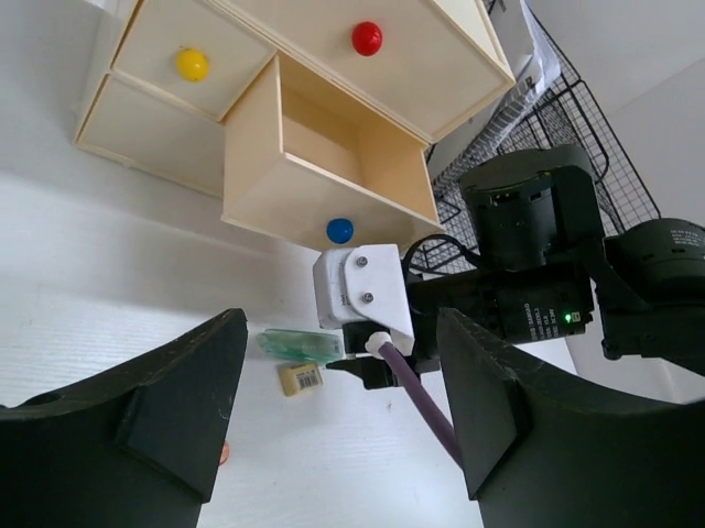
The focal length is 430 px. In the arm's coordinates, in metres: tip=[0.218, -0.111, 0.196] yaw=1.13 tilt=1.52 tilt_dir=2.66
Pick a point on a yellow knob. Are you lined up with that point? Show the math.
Yellow knob: pixel (192, 63)
Where the gripper would land, going straight down: (138, 429)
Error right in the picture ≈ -0.063 m, ignoring height (the point only appears right of the landing spot because of the viewpoint)
Error up in the picture ≈ 0.181 m
Picture right, in the arm's axes = (cos(yaw), sin(yaw)) = (cos(1.13), sin(1.13)) = (0.427, 0.904)
Picture up, in the arm's axes = (-sin(yaw), cos(yaw)) = (-0.904, 0.427)
Move = error right × picture right + error up × picture up = -0.063 × (0.427, 0.904) + 0.181 × (-0.904, 0.427) = (-0.191, 0.020) m
New position = tip + move = (0.218, -0.111) + (-0.191, 0.020) = (0.027, -0.091) m
Distance to move = √((-0.191)² + 0.020²) = 0.192 m
Lined up (within 0.02 m)? 0.192 ≥ 0.02, so no
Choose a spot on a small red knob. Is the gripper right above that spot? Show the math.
Small red knob: pixel (366, 33)
Where the gripper would land, going straight down: (138, 429)
Error right in the picture ≈ 0.008 m
Error up in the picture ≈ 0.193 m
Picture right, in the arm's axes = (cos(yaw), sin(yaw)) = (cos(1.13), sin(1.13)) = (0.427, 0.904)
Picture up, in the arm's axes = (-sin(yaw), cos(yaw)) = (-0.904, 0.427)
Move = error right × picture right + error up × picture up = 0.008 × (0.427, 0.904) + 0.193 × (-0.904, 0.427) = (-0.171, 0.090) m
New position = tip + move = (0.218, -0.111) + (-0.171, 0.090) = (0.047, -0.021) m
Distance to move = √((-0.171)² + 0.090²) = 0.193 m
Lined up (within 0.02 m)? 0.193 ≥ 0.02, so no
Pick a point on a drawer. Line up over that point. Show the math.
Drawer: pixel (297, 125)
Where the gripper would land, going straight down: (138, 429)
Error right in the picture ≈ 0.029 m
Error up in the picture ≈ 0.228 m
Picture right, in the arm's axes = (cos(yaw), sin(yaw)) = (cos(1.13), sin(1.13)) = (0.427, 0.904)
Picture up, in the arm's axes = (-sin(yaw), cos(yaw)) = (-0.904, 0.427)
Move = error right × picture right + error up × picture up = 0.029 × (0.427, 0.904) + 0.228 × (-0.904, 0.427) = (-0.194, 0.124) m
New position = tip + move = (0.218, -0.111) + (-0.194, 0.124) = (0.024, 0.013) m
Distance to move = √((-0.194)² + 0.124²) = 0.230 m
Lined up before the move (within 0.02 m)? 0.230 ≥ 0.02, so no
